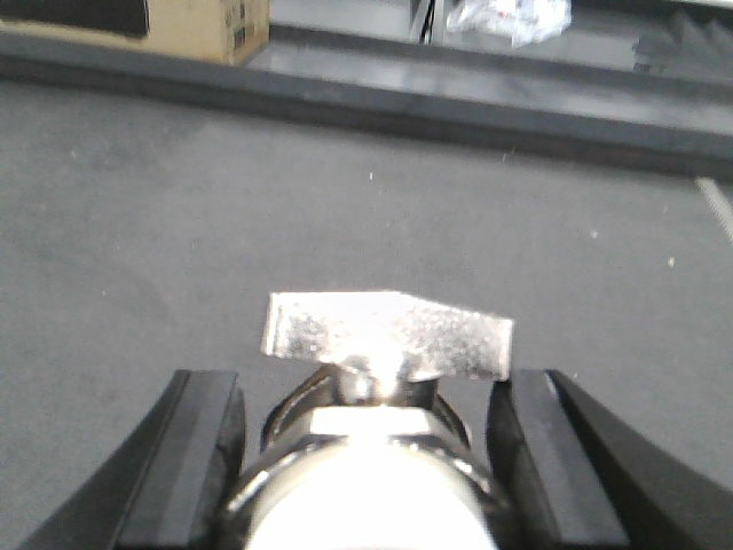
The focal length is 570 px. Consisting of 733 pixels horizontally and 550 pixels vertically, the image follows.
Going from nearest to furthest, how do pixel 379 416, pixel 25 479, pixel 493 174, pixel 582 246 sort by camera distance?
pixel 379 416, pixel 25 479, pixel 582 246, pixel 493 174

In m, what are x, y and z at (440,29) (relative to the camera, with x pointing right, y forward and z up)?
(0.186, 1.418, 0.569)

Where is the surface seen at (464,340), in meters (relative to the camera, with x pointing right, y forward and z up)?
(0.019, 0.110, -0.016)

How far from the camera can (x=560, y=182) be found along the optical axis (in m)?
0.846

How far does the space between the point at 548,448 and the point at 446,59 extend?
3.624 ft

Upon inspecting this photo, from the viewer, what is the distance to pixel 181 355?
0.551 m

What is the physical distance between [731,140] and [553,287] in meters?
0.407

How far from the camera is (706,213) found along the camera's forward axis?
0.814 m

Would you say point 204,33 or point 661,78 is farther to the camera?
point 661,78

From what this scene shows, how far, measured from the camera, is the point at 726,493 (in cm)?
7.3

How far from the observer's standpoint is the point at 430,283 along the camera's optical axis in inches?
25.95

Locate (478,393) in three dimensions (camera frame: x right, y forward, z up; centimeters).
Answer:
(10.7, 54.0, -13.0)

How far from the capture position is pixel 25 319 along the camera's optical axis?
564mm

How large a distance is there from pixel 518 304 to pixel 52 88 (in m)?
0.791

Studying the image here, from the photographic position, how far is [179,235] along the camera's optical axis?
0.681 meters

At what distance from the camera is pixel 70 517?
7.4cm

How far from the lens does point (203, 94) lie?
89.8cm

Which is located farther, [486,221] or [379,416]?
[486,221]

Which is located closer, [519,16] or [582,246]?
[582,246]

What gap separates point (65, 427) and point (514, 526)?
19.45 inches

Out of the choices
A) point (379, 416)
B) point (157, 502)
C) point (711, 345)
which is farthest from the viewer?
point (711, 345)

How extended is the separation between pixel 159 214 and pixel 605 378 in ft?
1.783
